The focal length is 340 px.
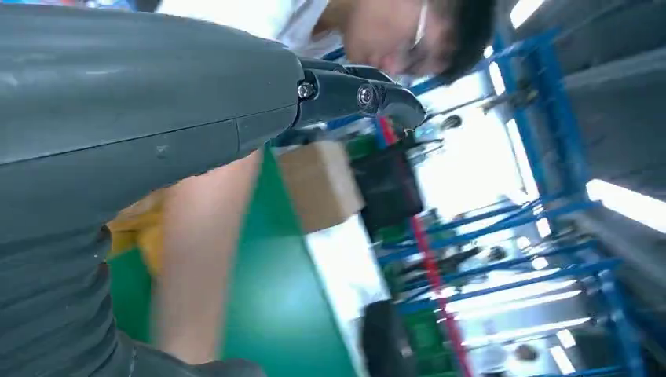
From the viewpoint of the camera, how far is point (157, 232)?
42.0 cm

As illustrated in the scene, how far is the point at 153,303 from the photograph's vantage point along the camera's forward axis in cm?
38.8

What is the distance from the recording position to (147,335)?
0.368m
